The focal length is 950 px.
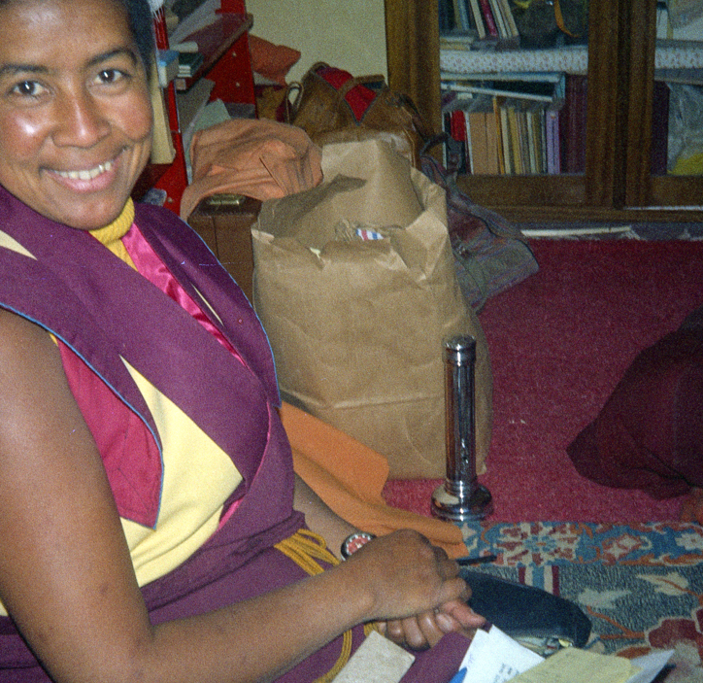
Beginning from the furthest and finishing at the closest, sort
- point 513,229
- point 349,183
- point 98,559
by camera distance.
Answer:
point 513,229
point 349,183
point 98,559

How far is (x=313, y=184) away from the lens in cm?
258

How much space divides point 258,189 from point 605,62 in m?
1.40

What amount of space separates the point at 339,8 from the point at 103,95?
107 inches

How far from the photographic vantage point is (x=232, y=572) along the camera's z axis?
1.02 meters

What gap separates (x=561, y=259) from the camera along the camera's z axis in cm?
313

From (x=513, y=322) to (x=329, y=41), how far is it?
140 cm

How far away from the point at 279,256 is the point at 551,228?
1763 mm

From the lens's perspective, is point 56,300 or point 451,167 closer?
point 56,300

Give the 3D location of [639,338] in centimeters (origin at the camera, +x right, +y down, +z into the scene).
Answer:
(79, -1, 260)

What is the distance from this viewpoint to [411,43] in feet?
10.5

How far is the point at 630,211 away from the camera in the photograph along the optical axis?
327cm

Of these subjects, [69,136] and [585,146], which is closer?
[69,136]

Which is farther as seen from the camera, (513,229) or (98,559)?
(513,229)

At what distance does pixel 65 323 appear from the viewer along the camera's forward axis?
31.9 inches

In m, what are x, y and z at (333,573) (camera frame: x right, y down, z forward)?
(-0.02, 0.24, 0.97)

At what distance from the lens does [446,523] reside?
69.6 inches

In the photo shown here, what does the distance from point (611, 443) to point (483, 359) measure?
0.31 m

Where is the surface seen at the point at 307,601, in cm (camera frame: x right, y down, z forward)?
(-4, 26, 93)

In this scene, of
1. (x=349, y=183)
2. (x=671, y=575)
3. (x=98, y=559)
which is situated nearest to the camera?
(x=98, y=559)

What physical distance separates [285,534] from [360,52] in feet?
8.91

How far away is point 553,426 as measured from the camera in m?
2.24

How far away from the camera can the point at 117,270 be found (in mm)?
926
